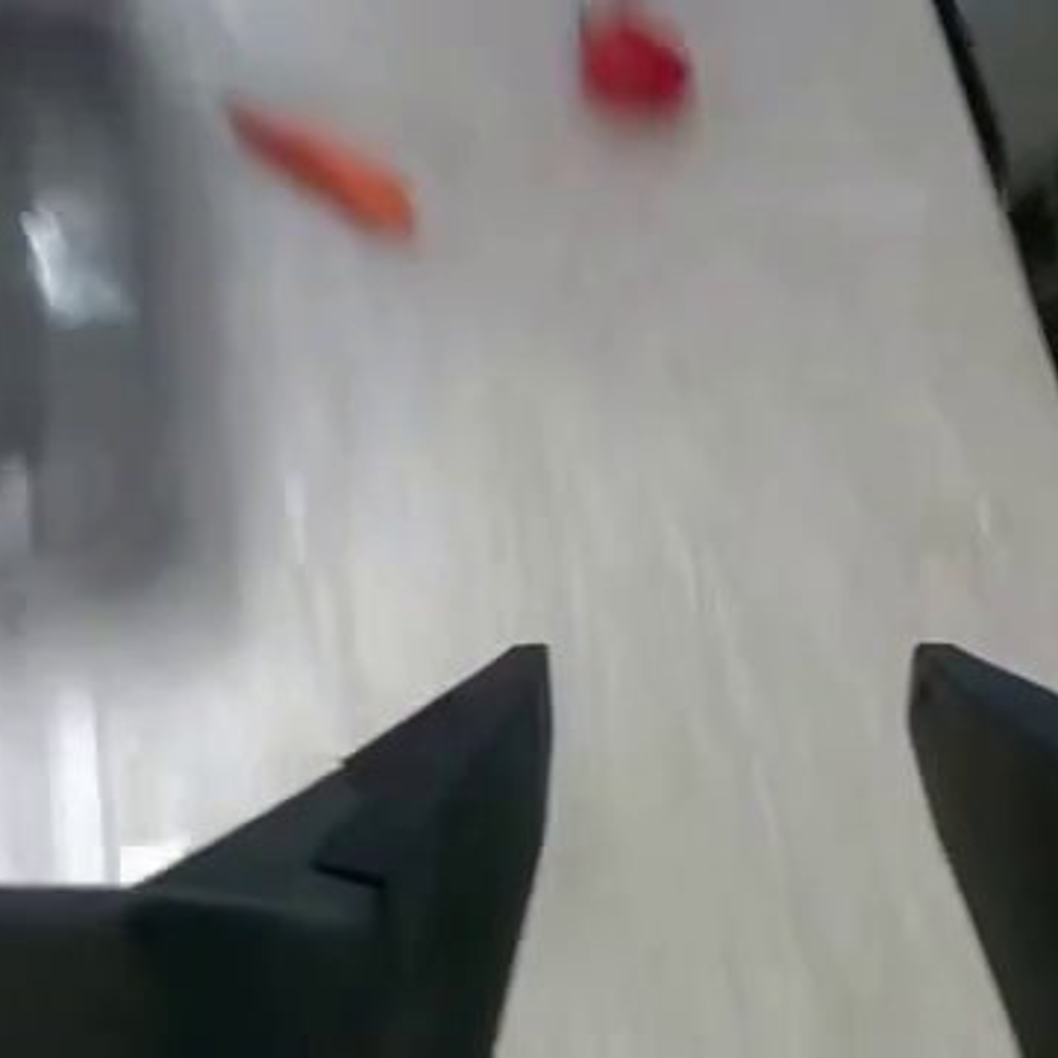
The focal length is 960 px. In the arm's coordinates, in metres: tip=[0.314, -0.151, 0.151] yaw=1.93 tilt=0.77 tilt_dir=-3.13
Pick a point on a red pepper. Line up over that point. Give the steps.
Red pepper: at (633, 63)
Going straight down, the gripper lands at: (502, 814)
Error right in the picture ≈ 0.022 m
Error up in the picture ≈ 0.223 m
Picture right, in the arm's axes = (cos(yaw), sin(yaw)) = (cos(1.93), sin(1.93)) = (-0.352, 0.936)
Picture up, in the arm's axes = (-sin(yaw), cos(yaw)) = (-0.936, -0.352)
Move = error right × picture right + error up × picture up = 0.022 × (-0.352, 0.936) + 0.223 × (-0.936, -0.352) = (-0.216, -0.058) m
Target = tip + move = (0.314, -0.151) + (-0.216, -0.058) = (0.098, -0.209) m
Distance to move = √((-0.216)² + (-0.058)²) = 0.224 m
Lined up before moving (within 0.02 m)? 0.224 ≥ 0.02, so no
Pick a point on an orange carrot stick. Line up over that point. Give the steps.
Orange carrot stick: at (333, 171)
Going straight down, the gripper lands at: (502, 814)
Error right in the picture ≈ -0.062 m
Error up in the picture ≈ 0.172 m
Picture right, in the arm's axes = (cos(yaw), sin(yaw)) = (cos(1.93), sin(1.93)) = (-0.352, 0.936)
Picture up, in the arm's axes = (-sin(yaw), cos(yaw)) = (-0.936, -0.352)
Move = error right × picture right + error up × picture up = -0.062 × (-0.352, 0.936) + 0.172 × (-0.936, -0.352) = (-0.139, -0.119) m
Target = tip + move = (0.314, -0.151) + (-0.139, -0.119) = (0.175, -0.270) m
Distance to move = √((-0.139)² + (-0.119)²) = 0.183 m
Lined up before moving (within 0.02 m)? 0.183 ≥ 0.02, so no
